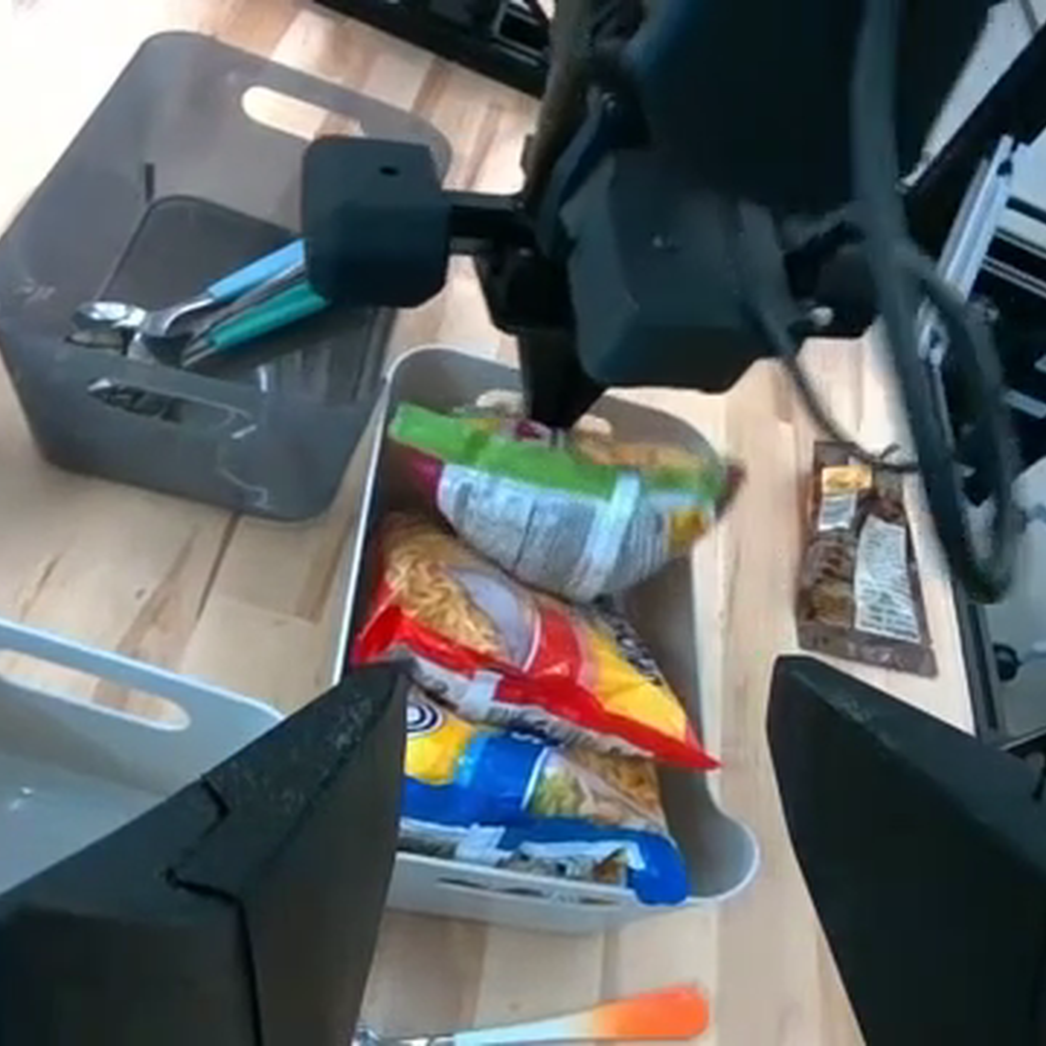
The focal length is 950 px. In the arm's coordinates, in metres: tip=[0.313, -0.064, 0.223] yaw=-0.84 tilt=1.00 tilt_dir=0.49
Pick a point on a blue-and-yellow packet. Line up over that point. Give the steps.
Blue-and-yellow packet: pixel (515, 800)
Where the gripper would land: (279, 1004)
Error right in the picture ≈ 0.043 m
Error up in the picture ≈ 0.039 m
Picture right, in the arm's axes = (cos(yaw), sin(yaw)) = (cos(-0.84), sin(-0.84)) = (0.667, -0.745)
Picture up, in the arm's axes = (-sin(yaw), cos(yaw)) = (0.745, 0.667)
Move = error right · picture right + error up · picture up = 0.043 · (0.667, -0.745) + 0.039 · (0.745, 0.667) = (0.058, -0.006) m
Goal = tip + move = (0.313, -0.064) + (0.058, -0.006) = (0.371, -0.070) m
Length of the move = √(0.058² + (-0.006)²) = 0.058 m
Lined up before moving (within 0.02 m)? 0.058 ≥ 0.02, so no
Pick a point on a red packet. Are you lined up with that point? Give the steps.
Red packet: pixel (507, 655)
Where the gripper would land: (279, 1004)
Error right in the picture ≈ 0.040 m
Error up in the picture ≈ 0.082 m
Picture right, in the arm's axes = (cos(yaw), sin(yaw)) = (cos(-0.84), sin(-0.84)) = (0.667, -0.745)
Picture up, in the arm's axes = (-sin(yaw), cos(yaw)) = (0.745, 0.667)
Move = error right · picture right + error up · picture up = 0.040 · (0.667, -0.745) + 0.082 · (0.745, 0.667) = (0.088, 0.025) m
Goal = tip + move = (0.313, -0.064) + (0.088, 0.025) = (0.401, -0.039) m
Length of the move = √(0.088² + 0.025²) = 0.091 m
Lined up (within 0.02 m)? 0.091 ≥ 0.02, so no
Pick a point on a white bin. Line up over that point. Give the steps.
White bin: pixel (730, 852)
Where the gripper would land: (279, 1004)
Error right in the picture ≈ 0.127 m
Error up in the picture ≈ 0.042 m
Picture right, in the arm's axes = (cos(yaw), sin(yaw)) = (cos(-0.84), sin(-0.84)) = (0.667, -0.745)
Picture up, in the arm's axes = (-sin(yaw), cos(yaw)) = (0.745, 0.667)
Move = error right · picture right + error up · picture up = 0.127 · (0.667, -0.745) + 0.042 · (0.745, 0.667) = (0.116, -0.067) m
Goal = tip + move = (0.313, -0.064) + (0.116, -0.067) = (0.429, -0.131) m
Length of the move = √(0.116² + (-0.067)²) = 0.134 m
Lined up before moving (within 0.02 m)? 0.134 ≥ 0.02, so no
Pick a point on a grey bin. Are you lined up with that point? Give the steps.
Grey bin: pixel (196, 277)
Where the gripper would land: (279, 1004)
Error right in the picture ≈ -0.082 m
Error up in the picture ≈ 0.304 m
Picture right, in the arm's axes = (cos(yaw), sin(yaw)) = (cos(-0.84), sin(-0.84)) = (0.667, -0.745)
Picture up, in the arm's axes = (-sin(yaw), cos(yaw)) = (0.745, 0.667)
Move = error right · picture right + error up · picture up = -0.082 · (0.667, -0.745) + 0.304 · (0.745, 0.667) = (0.172, 0.264) m
Goal = tip + move = (0.313, -0.064) + (0.172, 0.264) = (0.485, 0.200) m
Length of the move = √(0.172² + 0.264²) = 0.315 m
Lined up (within 0.02 m)? 0.315 ≥ 0.02, so no
